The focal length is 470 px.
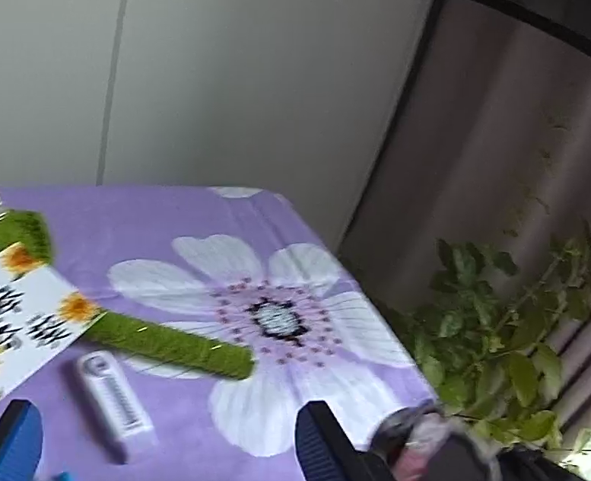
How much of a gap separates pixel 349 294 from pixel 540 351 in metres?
0.383

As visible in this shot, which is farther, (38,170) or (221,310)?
(38,170)

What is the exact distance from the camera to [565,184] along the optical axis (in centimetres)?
66.8

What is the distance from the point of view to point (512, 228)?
60.6 centimetres

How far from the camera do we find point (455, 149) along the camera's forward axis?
85.2 centimetres

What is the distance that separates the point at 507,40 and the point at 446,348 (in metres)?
0.540

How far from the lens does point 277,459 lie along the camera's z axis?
0.889 feet

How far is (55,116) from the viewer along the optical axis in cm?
57.6

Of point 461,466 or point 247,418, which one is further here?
point 247,418

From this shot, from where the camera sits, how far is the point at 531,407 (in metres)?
0.645

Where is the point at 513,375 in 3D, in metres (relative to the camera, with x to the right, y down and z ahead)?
(0.335, 0.185, 0.624)

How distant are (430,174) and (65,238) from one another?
725mm

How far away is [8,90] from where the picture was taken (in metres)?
0.515

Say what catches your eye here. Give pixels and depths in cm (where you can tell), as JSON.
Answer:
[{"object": "card", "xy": [21, 325], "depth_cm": 24.5}, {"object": "pen holder", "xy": [440, 466], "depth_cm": 19.6}, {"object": "white correction tape", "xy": [112, 397], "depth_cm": 24.7}, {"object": "potted plant", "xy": [500, 340]}]

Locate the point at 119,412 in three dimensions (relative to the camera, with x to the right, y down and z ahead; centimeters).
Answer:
(-9.9, 9.9, 24.2)

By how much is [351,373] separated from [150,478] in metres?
0.184

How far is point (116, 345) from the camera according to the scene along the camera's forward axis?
28.3cm

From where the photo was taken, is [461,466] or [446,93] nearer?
[461,466]
